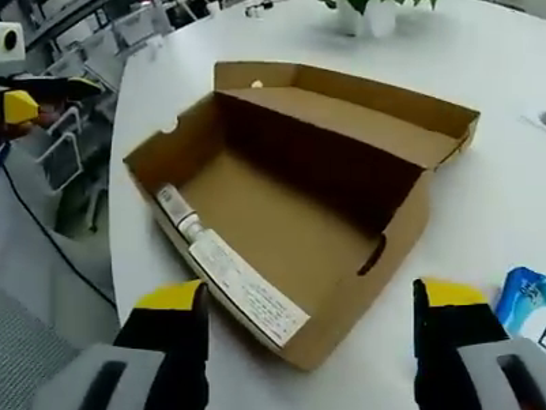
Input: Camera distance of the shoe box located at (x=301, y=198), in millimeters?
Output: 313 millimeters
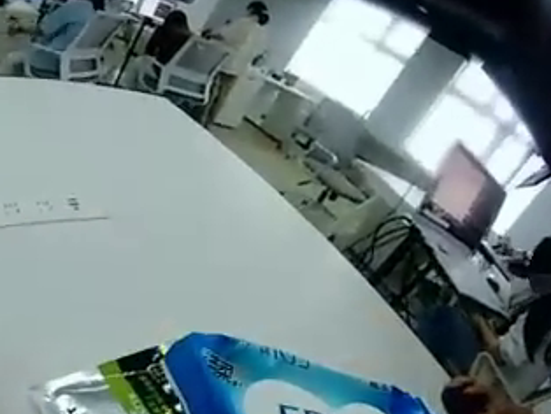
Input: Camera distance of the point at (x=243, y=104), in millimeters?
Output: 3828 millimeters
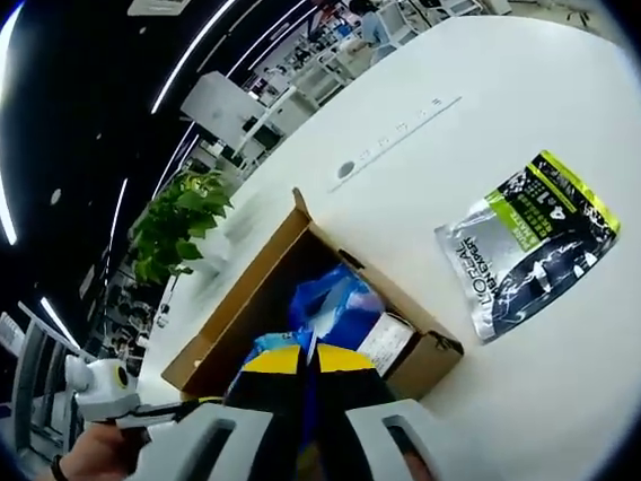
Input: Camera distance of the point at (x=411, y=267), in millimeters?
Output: 224 millimeters
